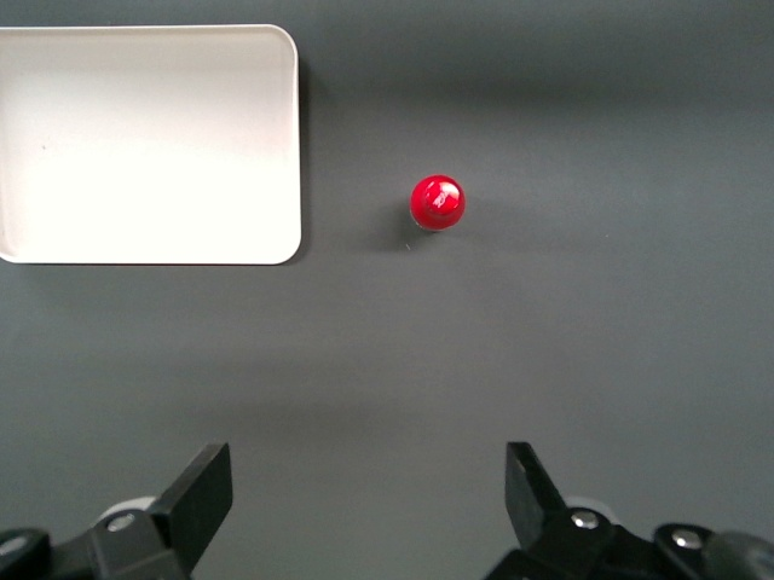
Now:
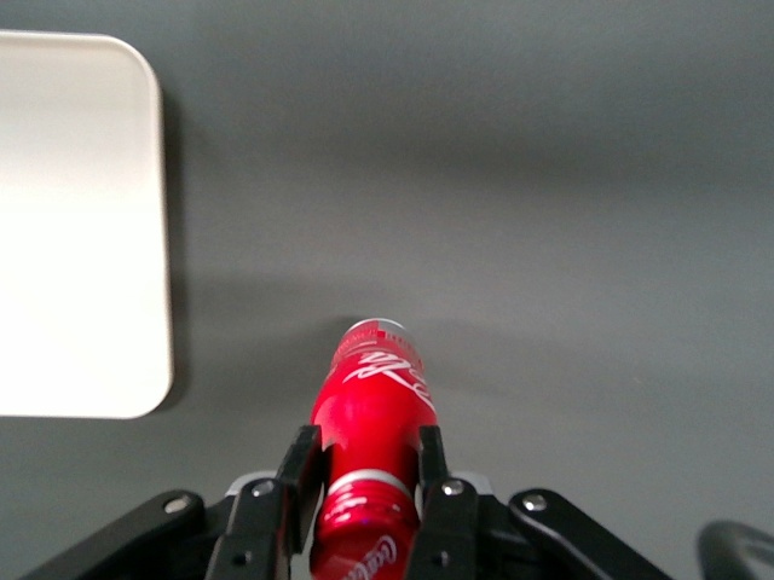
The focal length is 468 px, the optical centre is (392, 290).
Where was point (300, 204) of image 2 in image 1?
[376, 119]
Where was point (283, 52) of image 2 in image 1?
[366, 31]
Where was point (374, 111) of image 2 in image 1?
[418, 63]
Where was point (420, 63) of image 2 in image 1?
[444, 34]
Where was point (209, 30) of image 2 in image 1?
[324, 21]
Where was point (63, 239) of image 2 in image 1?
[241, 143]
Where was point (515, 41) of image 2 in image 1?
[498, 20]
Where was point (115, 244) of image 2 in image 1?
[271, 145]
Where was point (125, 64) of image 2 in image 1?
[278, 41]
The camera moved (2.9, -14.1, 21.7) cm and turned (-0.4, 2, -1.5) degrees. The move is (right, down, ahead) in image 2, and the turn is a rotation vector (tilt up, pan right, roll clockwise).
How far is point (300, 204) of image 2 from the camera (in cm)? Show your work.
In image 1: (376, 119)
Lens distortion: small
Without the rotation = (376, 119) rotated by (0.4, -2, 1.5) degrees = (364, 114)
Parallax in y = 114 - 204 = -90 px
Pixels from centre = 114 - 290 = -176 px
Depth = (focal length * move down - pixels from centre * move ahead) / parallax = (468 * (-14.1) - (-176) * 21.7) / (-90) = (-6598.8 - (-3819.2)) / (-90) = -2779.6 / (-90) = 30.9 cm
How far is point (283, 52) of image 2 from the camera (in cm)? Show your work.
In image 1: (366, 31)
Lens distortion: small
Without the rotation = (366, 31) rotated by (0.4, -2, 1.5) degrees = (356, 25)
Parallax in x = 356 - 283 = 73 px
Pixels from centre = 356 - 392 = -36 px
Depth = (focal length * move right - pixels from centre * move ahead) / parallax = (468 * 2.9 - (-36) * 21.7) / 73 = (1357.2 - (-781.2)) / 73 = 2138.4 / 73 = 29.3 cm
